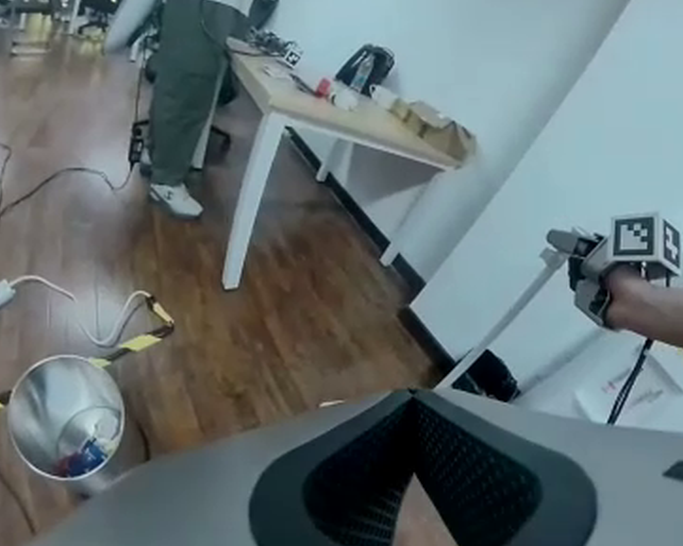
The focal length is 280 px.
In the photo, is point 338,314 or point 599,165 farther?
point 338,314

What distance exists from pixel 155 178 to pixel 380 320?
124.0 cm

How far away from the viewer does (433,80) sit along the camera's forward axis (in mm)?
1326

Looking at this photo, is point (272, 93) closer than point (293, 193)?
Yes

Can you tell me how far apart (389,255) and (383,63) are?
3.879ft

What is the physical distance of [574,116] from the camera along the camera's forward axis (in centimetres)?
66.9

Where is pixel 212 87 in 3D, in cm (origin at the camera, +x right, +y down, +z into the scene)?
(-56.6, -72.8, 102.7)

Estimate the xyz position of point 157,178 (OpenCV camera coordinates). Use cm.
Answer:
(-87.1, -40.7, 123.3)

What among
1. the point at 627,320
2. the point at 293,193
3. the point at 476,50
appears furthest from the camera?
the point at 293,193

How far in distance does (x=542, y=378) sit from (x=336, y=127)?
136.4cm

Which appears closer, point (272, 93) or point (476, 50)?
point (272, 93)

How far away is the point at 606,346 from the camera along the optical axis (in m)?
0.733

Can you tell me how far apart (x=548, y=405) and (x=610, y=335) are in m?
0.363

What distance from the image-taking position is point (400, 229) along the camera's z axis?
1.585 metres

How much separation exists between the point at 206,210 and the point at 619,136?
1.784 m

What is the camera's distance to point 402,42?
1.444 meters

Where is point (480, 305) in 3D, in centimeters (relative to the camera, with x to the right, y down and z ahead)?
(56.1, 14.4, 107.8)

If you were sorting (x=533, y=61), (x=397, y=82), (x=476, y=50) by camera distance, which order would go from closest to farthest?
(x=533, y=61), (x=476, y=50), (x=397, y=82)

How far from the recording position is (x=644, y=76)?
44.8cm

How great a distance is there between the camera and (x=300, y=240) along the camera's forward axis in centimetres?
155.8

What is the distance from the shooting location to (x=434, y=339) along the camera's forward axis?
127.5 cm

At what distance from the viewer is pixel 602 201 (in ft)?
2.155

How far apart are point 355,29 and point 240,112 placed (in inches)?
52.06
